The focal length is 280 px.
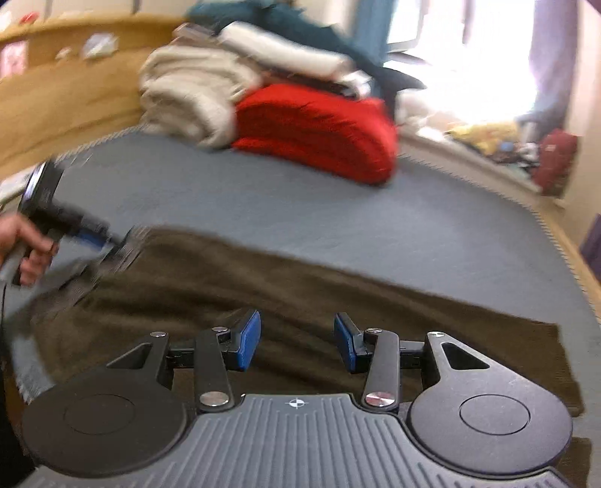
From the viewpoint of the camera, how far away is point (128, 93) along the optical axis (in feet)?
3.416

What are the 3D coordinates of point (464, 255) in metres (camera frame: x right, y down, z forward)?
(0.469, 0.003, 0.692)

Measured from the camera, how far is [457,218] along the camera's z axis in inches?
35.45

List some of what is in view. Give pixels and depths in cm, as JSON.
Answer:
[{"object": "pants", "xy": [337, 285], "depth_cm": 48.3}, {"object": "cluttered windowsill", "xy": [487, 139], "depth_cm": 120.8}]

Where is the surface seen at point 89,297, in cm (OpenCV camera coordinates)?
(-36.2, 7.5, 39.1)

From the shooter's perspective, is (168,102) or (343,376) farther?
(168,102)

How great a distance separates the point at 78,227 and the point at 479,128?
1781 millimetres

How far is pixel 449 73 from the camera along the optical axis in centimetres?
159.1

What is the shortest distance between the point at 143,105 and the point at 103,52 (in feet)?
1.291

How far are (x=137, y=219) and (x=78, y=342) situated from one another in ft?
1.262

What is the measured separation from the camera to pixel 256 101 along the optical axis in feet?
2.994

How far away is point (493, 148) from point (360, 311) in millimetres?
1393

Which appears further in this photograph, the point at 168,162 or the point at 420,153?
the point at 420,153

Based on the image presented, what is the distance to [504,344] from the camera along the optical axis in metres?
0.388

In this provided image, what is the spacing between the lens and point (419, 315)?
0.453m

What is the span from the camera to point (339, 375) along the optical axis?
1.173 feet

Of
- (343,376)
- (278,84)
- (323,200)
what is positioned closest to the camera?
(343,376)

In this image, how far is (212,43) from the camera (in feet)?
3.198
